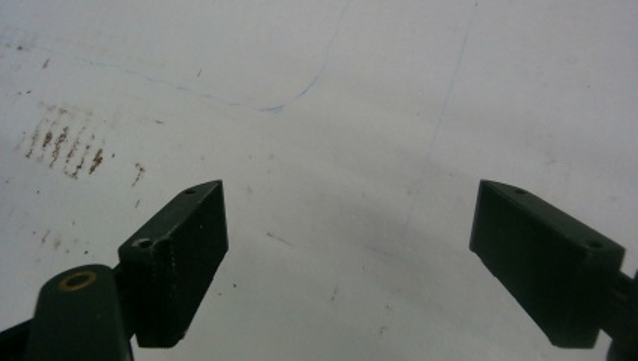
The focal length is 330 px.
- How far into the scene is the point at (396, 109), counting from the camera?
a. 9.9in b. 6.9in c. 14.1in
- b
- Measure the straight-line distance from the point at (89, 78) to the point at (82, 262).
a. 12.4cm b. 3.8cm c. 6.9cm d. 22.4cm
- a
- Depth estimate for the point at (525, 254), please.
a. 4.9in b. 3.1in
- b
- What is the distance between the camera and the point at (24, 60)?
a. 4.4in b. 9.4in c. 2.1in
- b
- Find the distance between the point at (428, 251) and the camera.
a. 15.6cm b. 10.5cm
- a
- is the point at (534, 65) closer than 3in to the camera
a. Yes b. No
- b
